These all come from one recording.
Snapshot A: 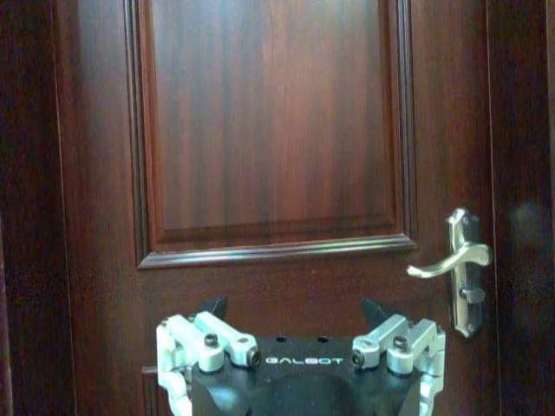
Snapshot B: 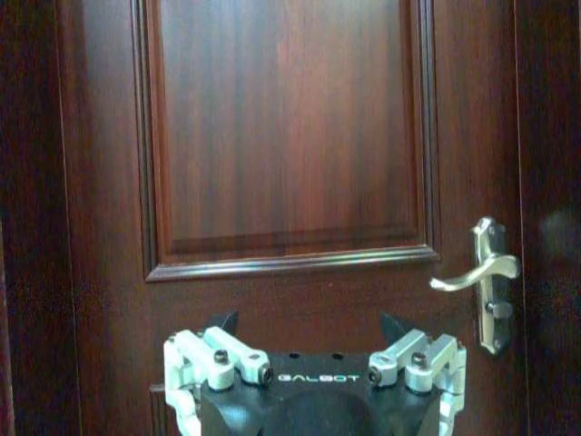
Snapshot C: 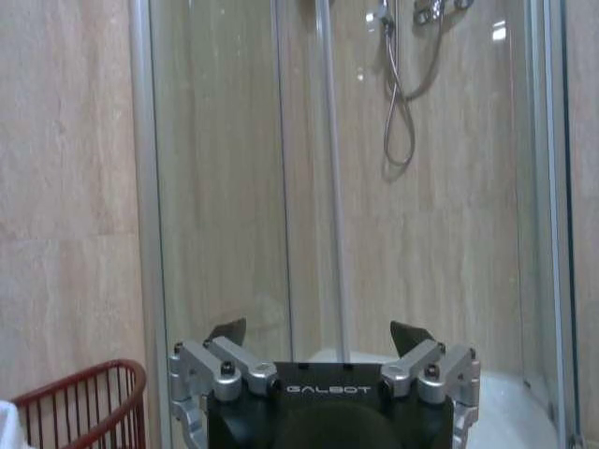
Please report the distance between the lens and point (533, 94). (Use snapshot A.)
0.354 meters
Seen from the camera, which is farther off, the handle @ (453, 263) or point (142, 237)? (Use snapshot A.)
point (142, 237)
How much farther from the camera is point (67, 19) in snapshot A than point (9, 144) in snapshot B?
0.079 meters
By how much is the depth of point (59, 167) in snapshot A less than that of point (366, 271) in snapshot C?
0.833 meters
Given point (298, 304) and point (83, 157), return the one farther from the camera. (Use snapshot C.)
point (298, 304)
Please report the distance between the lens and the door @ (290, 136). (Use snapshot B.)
0.439 meters
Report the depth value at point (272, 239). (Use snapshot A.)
0.444 meters
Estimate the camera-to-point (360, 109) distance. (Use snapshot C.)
1.297 meters
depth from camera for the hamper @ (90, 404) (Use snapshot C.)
0.592 meters
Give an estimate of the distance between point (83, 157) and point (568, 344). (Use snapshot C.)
1.071 meters
